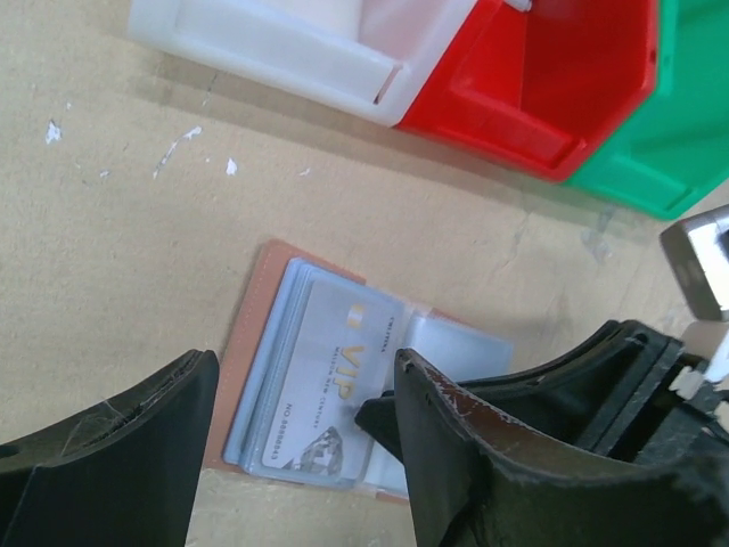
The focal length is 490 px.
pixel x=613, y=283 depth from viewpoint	14.7 inches
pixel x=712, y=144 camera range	13.3 inches
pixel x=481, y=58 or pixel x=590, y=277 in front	pixel x=481, y=58
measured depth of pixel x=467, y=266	11.6 inches
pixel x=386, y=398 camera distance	8.8 inches
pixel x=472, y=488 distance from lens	2.9 inches
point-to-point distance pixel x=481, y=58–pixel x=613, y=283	7.6 inches
